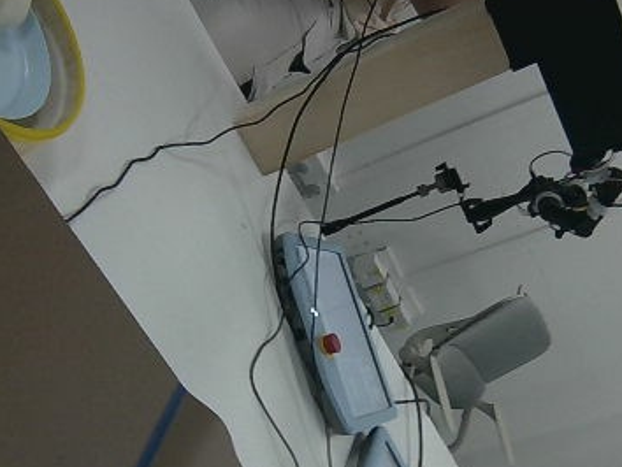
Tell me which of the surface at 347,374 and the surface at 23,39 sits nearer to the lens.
surface at 23,39
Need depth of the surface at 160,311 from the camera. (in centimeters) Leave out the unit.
87.3
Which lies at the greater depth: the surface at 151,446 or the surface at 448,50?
surface at 448,50
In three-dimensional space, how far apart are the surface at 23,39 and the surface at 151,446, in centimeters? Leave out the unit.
39.4
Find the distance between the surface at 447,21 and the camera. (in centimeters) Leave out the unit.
110.5
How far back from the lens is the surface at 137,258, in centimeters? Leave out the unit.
86.9
